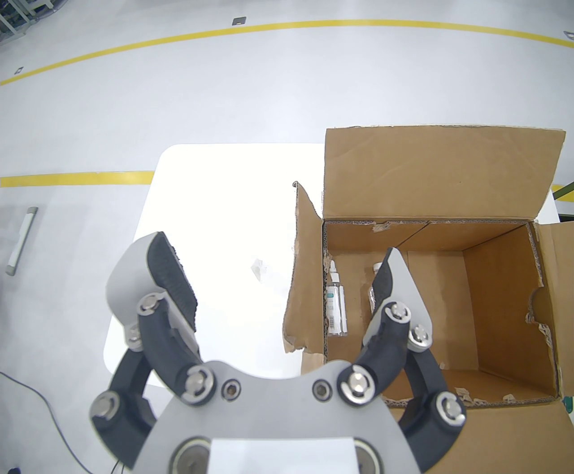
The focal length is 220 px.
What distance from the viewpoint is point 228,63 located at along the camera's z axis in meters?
1.57

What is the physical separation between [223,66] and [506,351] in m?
2.11

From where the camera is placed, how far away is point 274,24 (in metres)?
1.66

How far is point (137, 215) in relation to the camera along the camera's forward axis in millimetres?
1262

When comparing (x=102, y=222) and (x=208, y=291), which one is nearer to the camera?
(x=208, y=291)

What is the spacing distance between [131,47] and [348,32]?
1925mm

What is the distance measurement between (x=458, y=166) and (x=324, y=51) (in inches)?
70.55

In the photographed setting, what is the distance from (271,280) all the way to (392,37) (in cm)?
207.5

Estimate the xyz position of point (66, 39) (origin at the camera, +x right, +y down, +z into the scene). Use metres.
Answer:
(-2.439, -2.279, 2.078)

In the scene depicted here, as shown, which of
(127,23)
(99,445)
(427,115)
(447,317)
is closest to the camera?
(447,317)

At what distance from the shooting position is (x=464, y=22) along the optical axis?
1.48 m

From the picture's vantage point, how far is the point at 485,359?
1.143 ft

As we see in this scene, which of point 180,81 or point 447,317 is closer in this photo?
point 447,317

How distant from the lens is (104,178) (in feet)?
4.51

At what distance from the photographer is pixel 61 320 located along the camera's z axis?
3.656 ft

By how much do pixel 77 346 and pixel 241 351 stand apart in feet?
4.06

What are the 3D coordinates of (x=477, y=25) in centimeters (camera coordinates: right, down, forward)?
(158.7, -172.1, 145.6)

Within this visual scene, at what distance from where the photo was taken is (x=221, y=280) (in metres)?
0.47

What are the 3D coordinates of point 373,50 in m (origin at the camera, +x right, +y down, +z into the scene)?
(0.672, -1.357, 1.456)

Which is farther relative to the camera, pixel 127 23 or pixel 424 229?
pixel 127 23

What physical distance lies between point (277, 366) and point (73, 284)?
55.79 inches

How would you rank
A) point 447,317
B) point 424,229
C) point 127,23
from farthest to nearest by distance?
point 127,23
point 447,317
point 424,229

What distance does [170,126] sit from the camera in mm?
1442
